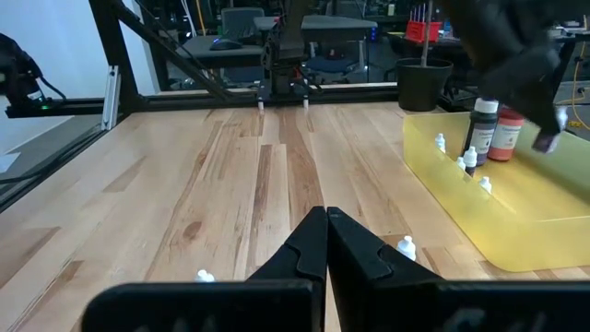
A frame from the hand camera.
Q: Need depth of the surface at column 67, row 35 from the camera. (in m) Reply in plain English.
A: From the viewpoint of this photo, the surface at column 67, row 35 is 1.819m away.
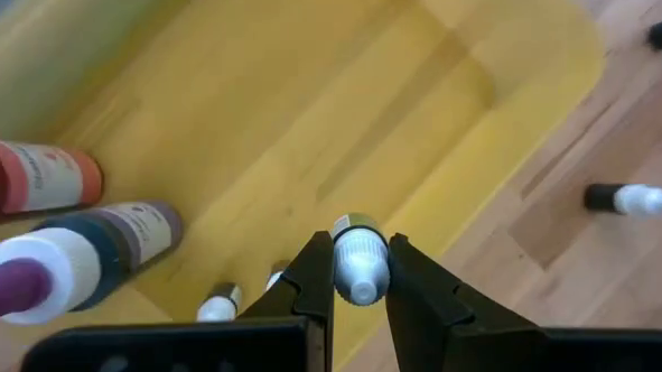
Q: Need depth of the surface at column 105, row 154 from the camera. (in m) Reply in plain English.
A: From the viewpoint of this photo, the surface at column 105, row 154 is 0.204m away.
